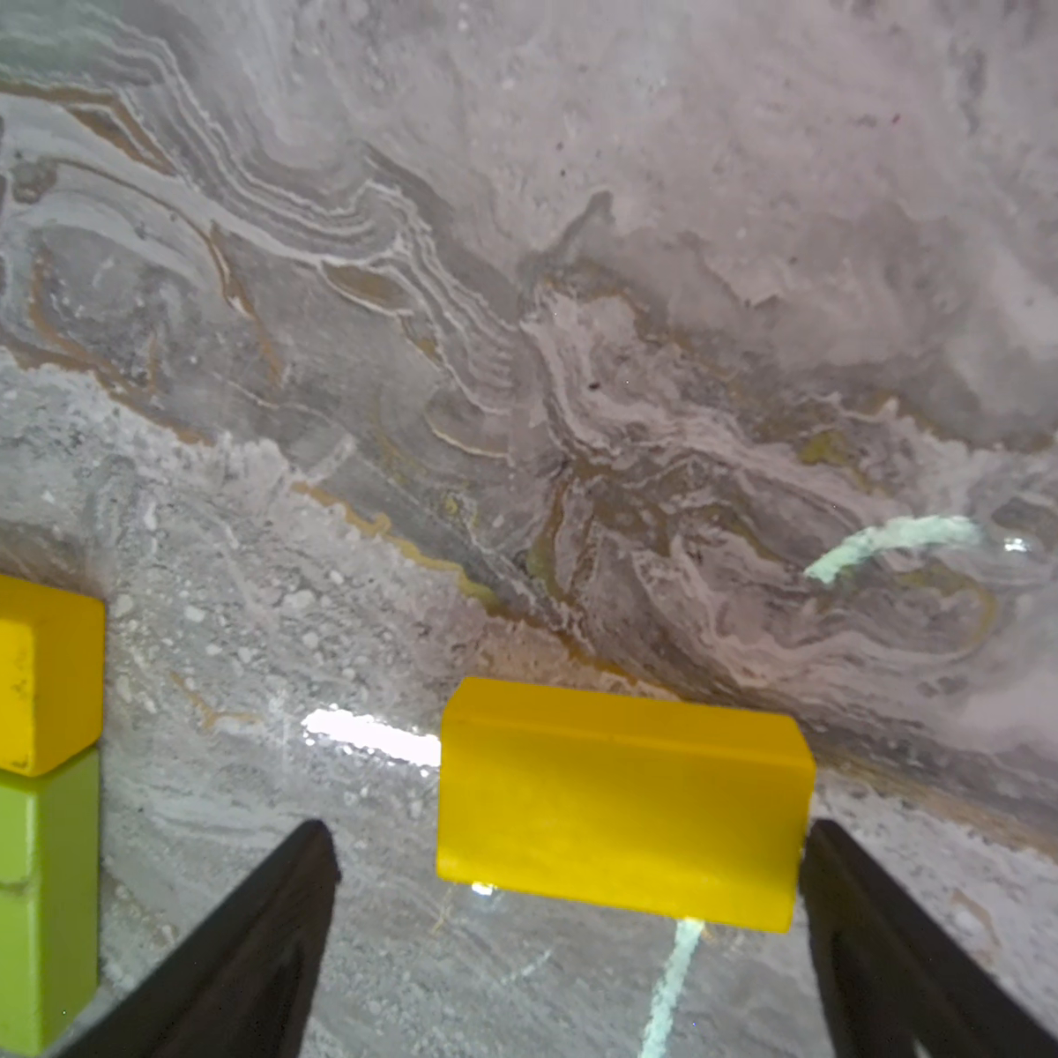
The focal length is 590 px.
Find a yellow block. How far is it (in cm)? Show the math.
Position in the image: (609, 799)
Edge pixels: (441, 776), (805, 827)
Size in the image = √((805 − 441)² + (827 − 776)²) = 368 px
Actual size ≈ 5.9 cm
Distance = focal length × actual size ÷ size in the image = 590 × 5.9 ÷ 368 = 9.5 cm
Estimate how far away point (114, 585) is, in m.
0.118
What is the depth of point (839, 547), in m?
0.100
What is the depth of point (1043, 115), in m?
0.086
